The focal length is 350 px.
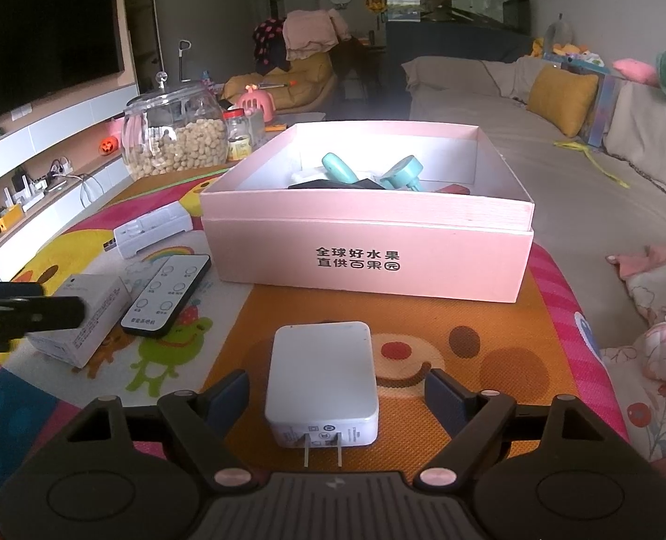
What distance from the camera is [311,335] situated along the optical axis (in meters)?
0.146

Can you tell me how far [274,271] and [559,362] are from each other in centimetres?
18.0

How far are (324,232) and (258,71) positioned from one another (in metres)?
2.679

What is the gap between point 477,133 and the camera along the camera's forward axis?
0.310 m

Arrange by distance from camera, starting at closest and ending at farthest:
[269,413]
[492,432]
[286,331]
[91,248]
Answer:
[492,432] → [269,413] → [286,331] → [91,248]

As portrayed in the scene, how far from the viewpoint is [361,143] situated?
0.330m

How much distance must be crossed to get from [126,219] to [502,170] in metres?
0.389

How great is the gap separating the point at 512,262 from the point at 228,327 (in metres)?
0.169

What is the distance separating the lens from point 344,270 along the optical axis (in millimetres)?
212

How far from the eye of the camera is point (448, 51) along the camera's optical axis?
1766mm

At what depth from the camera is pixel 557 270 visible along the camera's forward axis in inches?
9.36

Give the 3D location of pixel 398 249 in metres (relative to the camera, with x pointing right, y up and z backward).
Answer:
(0.037, 0.012, -0.196)

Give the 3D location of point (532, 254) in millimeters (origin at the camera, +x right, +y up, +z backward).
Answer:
(157, 15, -244)

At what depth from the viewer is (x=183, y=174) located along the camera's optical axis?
488mm

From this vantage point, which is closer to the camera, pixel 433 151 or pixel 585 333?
pixel 585 333

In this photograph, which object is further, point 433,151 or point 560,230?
point 560,230

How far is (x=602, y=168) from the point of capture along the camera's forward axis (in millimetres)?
630

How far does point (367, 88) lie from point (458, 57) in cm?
189.8

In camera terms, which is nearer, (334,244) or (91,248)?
(334,244)

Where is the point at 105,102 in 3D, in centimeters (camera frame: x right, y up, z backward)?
(-164.3, 125.0, -192.0)

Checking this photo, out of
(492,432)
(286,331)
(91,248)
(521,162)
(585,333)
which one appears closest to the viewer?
(492,432)

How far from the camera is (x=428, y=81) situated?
5.750ft

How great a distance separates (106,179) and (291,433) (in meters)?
2.552
